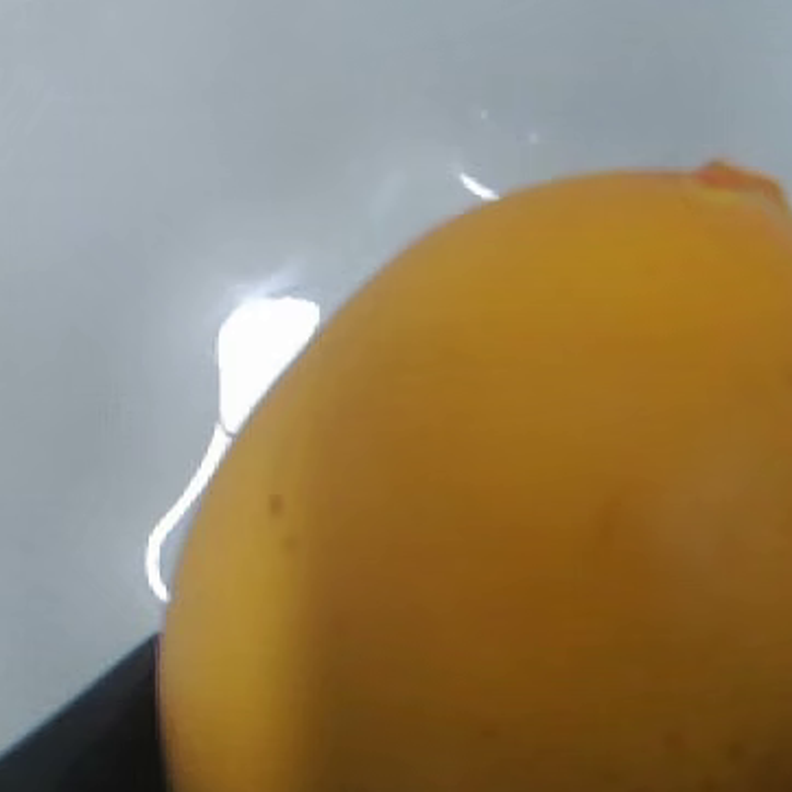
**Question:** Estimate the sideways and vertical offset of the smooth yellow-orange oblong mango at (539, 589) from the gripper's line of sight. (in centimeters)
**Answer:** Move 0.2 centimeters right and 3.8 centimeters up.

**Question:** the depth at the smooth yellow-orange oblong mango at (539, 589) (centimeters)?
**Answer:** It's 7.6 centimeters away.

